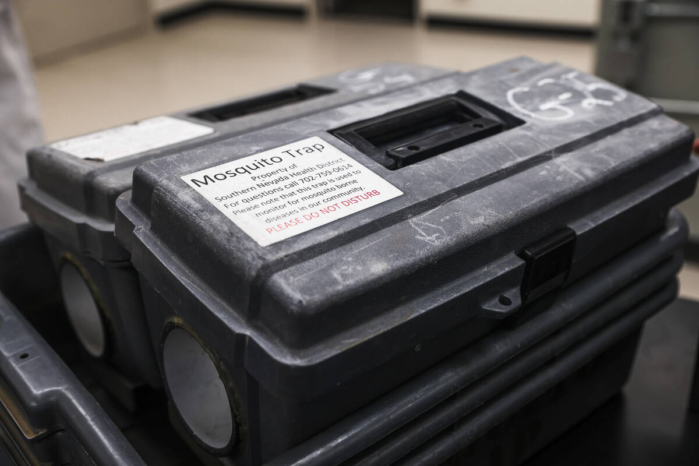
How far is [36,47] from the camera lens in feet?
10.3

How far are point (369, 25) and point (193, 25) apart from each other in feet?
3.17

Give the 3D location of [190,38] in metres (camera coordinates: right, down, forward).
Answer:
(-0.82, -1.01, 3.60)

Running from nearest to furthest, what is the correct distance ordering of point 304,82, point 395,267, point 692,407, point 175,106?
point 395,267, point 692,407, point 304,82, point 175,106

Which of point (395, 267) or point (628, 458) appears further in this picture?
point (628, 458)

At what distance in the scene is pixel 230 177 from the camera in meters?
0.51

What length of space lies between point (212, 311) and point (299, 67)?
2.87 meters

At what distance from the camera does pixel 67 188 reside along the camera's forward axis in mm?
609

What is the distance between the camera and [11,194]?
3.66ft

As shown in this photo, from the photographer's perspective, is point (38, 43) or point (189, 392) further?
point (38, 43)

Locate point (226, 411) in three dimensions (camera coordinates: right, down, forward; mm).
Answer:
(-96, 139, 543)

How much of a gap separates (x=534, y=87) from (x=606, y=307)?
0.22 metres

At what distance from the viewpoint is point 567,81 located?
2.26 feet

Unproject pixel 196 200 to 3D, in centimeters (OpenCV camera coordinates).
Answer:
(-11, -2, 48)

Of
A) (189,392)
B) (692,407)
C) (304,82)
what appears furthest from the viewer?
(304,82)

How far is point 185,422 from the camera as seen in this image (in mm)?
571

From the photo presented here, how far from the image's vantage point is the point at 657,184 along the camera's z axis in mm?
606

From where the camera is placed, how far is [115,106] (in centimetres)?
279

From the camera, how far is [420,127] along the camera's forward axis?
64 cm

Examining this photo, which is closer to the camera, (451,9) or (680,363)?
(680,363)

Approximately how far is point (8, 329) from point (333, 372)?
0.32m

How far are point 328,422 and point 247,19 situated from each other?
3.73 m

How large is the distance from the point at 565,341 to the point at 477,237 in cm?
15
